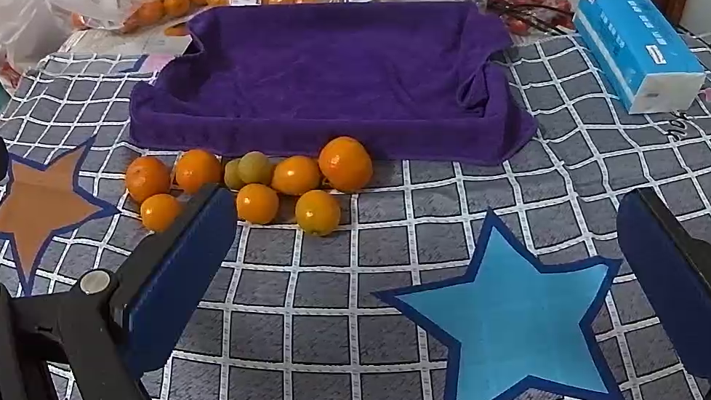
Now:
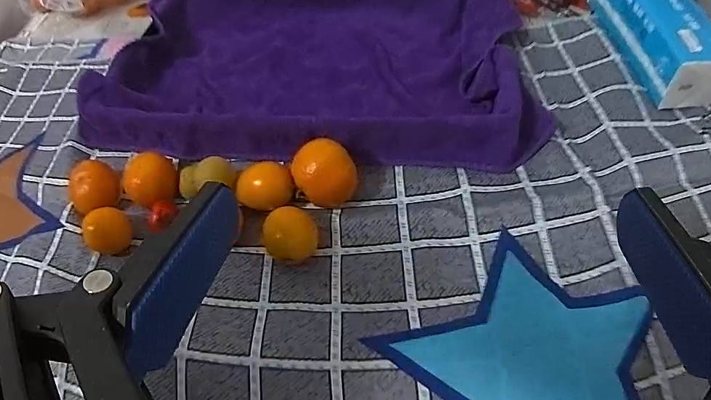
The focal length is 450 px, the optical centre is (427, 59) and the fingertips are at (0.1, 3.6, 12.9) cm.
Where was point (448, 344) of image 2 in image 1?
[442, 297]
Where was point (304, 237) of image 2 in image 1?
[329, 214]
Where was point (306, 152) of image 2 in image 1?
[331, 148]
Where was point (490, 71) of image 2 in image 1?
[482, 83]
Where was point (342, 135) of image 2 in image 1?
[359, 135]
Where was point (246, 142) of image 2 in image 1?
[278, 141]
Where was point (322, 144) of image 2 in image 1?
[344, 141]
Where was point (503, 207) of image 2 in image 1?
[489, 192]
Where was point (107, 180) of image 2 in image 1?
[160, 172]
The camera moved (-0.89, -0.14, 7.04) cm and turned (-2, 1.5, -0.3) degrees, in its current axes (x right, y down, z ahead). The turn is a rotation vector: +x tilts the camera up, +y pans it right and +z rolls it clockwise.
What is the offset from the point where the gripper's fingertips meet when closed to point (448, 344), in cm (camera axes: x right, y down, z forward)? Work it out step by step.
Match in image 1: (442, 297)
Lens distortion: too large to triangulate
Estimated depth ≈ 19.8 cm
Right of the camera ≈ 1.1 cm
Down from the camera ≈ 14.7 cm
From the fingertips = (right, down, depth) − fingertips = (1.1, 14.7, 19.8) − (0.1, 3.6, 12.9) = (1.0, 11.1, 6.9) cm
Is that point where the fingertips would close? no
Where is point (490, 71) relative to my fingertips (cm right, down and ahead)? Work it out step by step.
Match in image 1: (482, 83)
Lens distortion: small
Corrected for the turn = (482, 83) rotated by (2, -1.5, 0.3) degrees = (470, 67)
Shift in x = 470 − 490 = -20 px
Pixels from centre = 470 − 427 = 43 px
Depth = (focal length × move right − pixels from centre × move ahead) ÷ shift = (450 × (-0.89) − 43 × 7.04) ÷ (-20) = (-400.5 − 302.72) ÷ (-20) = -703.22 ÷ (-20) = 35.2 cm
Right of the camera = (x − centre x) × depth ÷ focal length = (490 − 427) × 35.2 ÷ 450 = 4.9 cm
Down from the camera = (y − centre y) × depth ÷ focal length = (71 − 59) × 35.2 ÷ 450 = 0.9 cm
From the fingertips = (right, down, depth) − fingertips = (4.9, 0.9, 35.2) − (0.1, 3.6, 12.9) = (4.8, -2.7, 22.3) cm
Is that point where the fingertips would close? no
